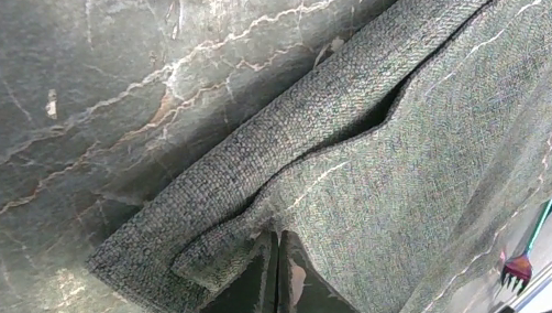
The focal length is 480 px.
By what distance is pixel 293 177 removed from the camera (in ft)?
0.444

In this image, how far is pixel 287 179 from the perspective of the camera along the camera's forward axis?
13.3cm

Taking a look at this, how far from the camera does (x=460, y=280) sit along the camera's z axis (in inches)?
13.41

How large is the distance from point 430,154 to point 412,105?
0.142ft

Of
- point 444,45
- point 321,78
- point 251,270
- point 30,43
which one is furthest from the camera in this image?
point 444,45

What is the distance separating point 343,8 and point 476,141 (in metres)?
0.120

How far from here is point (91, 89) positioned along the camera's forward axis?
0.092 m

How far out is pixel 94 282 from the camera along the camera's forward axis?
0.115 m

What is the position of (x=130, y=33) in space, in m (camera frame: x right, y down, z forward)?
(-0.027, -0.023, 0.091)

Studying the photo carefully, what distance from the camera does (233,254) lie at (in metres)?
0.134

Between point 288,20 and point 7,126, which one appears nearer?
point 7,126

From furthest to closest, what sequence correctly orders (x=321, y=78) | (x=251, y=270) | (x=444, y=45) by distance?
(x=444, y=45) → (x=321, y=78) → (x=251, y=270)

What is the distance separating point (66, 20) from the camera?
0.083m

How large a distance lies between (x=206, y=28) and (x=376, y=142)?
0.077 m

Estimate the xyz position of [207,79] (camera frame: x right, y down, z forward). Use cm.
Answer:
(-1.5, -1.7, 10.8)

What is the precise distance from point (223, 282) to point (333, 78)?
6.7 cm

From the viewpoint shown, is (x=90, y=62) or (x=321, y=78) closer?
(x=90, y=62)

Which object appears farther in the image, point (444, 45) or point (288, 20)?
point (444, 45)

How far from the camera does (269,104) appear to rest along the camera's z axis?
12.5cm

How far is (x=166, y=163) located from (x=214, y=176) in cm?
1.3

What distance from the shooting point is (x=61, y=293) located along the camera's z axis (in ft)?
0.362

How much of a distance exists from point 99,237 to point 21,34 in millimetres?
49

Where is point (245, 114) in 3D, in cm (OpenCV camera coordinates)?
(-0.8, -1.1, 12.1)
